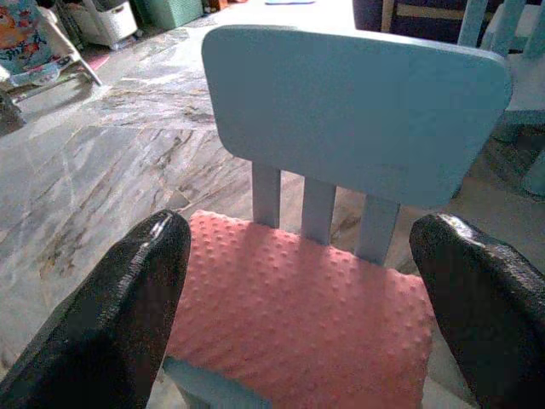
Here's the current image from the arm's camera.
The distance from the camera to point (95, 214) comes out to 47.8 inches.
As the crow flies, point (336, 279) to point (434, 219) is 16.3 inches.
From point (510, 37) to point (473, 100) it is 34.6 inches.
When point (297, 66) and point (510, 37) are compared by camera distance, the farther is point (510, 37).
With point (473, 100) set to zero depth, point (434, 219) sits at -10.0 inches.
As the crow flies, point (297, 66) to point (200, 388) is 17.9 inches.
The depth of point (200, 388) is 19.3 inches.
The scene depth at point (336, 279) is 19.3 inches.
